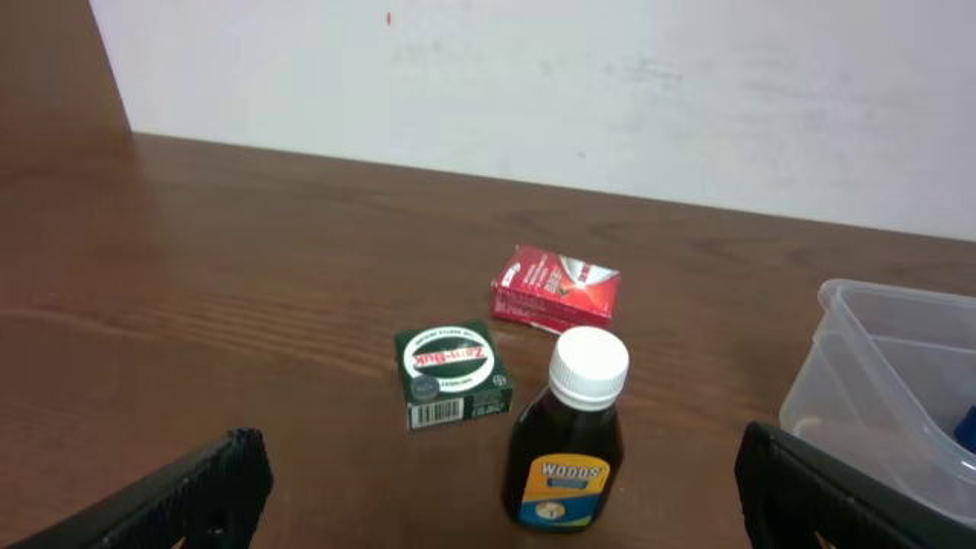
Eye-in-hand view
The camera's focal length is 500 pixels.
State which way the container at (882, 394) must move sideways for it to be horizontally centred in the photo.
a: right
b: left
b

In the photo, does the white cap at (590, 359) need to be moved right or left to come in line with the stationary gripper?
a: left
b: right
a

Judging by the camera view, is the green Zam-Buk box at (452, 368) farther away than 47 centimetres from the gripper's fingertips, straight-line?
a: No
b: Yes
a

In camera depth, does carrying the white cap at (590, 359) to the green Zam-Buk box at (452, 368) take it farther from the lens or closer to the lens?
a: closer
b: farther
b

